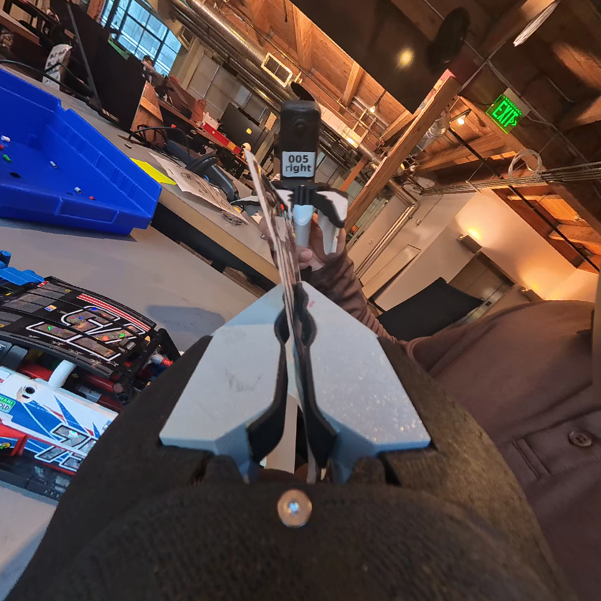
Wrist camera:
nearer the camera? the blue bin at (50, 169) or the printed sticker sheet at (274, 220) printed sticker sheet
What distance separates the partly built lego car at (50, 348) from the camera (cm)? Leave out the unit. 16.3
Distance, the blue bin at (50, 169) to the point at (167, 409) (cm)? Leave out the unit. 64.4
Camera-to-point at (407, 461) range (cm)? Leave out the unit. 6.0
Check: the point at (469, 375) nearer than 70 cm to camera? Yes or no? Yes.
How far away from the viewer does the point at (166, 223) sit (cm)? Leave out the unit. 59.9
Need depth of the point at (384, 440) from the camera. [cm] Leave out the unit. 6.4
